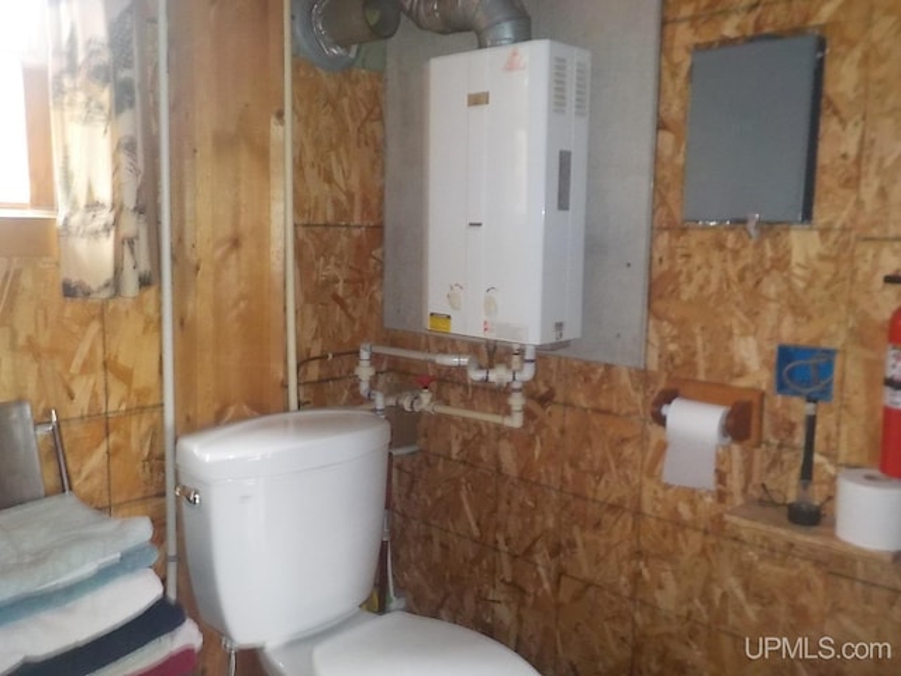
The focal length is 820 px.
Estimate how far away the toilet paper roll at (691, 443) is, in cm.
167.8
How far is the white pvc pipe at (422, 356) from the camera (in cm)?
204.5
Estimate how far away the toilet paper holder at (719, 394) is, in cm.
165.9
